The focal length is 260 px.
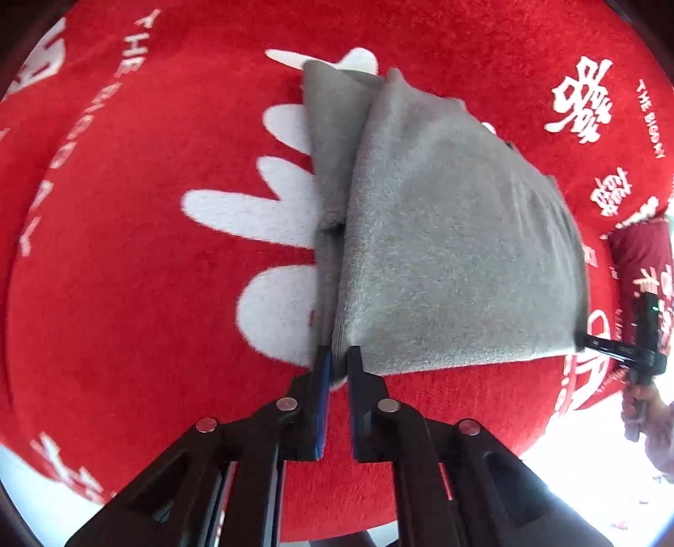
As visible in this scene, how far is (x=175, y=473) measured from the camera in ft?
0.153

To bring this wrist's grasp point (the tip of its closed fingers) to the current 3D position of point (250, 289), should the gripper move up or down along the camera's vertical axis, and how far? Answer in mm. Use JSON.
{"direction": "up", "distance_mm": 32}

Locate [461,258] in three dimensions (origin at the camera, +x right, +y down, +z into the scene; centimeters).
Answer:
(8.4, -1.7, 16.2)

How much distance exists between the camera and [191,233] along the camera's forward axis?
0.133 metres

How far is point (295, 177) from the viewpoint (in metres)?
0.156

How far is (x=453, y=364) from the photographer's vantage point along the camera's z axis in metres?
0.151

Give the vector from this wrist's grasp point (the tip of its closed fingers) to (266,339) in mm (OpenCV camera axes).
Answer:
(-38, -5, 2)

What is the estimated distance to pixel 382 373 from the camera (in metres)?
0.137

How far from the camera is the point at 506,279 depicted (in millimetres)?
175

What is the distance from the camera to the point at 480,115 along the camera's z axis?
0.254m

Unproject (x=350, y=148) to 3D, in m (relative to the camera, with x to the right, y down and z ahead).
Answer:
(0.008, -0.091, 0.157)

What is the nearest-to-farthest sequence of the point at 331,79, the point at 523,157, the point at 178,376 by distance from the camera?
the point at 178,376
the point at 331,79
the point at 523,157

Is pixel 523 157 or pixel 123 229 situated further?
pixel 523 157

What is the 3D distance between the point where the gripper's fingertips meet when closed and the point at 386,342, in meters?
0.028

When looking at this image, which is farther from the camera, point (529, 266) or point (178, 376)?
point (529, 266)

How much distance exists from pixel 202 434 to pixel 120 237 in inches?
5.33

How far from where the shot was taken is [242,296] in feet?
0.440

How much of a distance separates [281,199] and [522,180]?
0.852 ft

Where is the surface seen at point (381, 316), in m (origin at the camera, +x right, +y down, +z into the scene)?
(0.023, 0.017, 0.139)

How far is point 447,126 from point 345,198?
0.432 feet

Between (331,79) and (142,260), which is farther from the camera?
(331,79)

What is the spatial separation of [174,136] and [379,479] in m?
0.289

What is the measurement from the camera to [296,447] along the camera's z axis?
65 mm

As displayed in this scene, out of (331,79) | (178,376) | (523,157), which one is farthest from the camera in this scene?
(523,157)

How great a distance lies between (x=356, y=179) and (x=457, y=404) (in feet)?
0.554

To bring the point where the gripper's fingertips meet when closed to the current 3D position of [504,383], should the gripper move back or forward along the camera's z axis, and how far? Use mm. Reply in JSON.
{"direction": "forward", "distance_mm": 51}

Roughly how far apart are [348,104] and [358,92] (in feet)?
0.078
